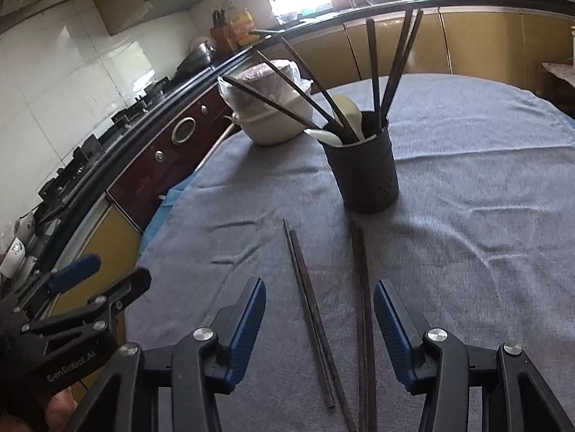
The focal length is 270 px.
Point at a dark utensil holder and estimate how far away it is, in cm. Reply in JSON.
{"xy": [364, 168], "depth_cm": 26.9}
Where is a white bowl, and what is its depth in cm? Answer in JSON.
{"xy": [270, 127], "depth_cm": 48.2}
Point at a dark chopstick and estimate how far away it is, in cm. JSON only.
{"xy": [318, 356], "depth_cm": 21.5}
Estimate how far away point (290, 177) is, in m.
0.425
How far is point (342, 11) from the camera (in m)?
1.200
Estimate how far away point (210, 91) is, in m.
0.746
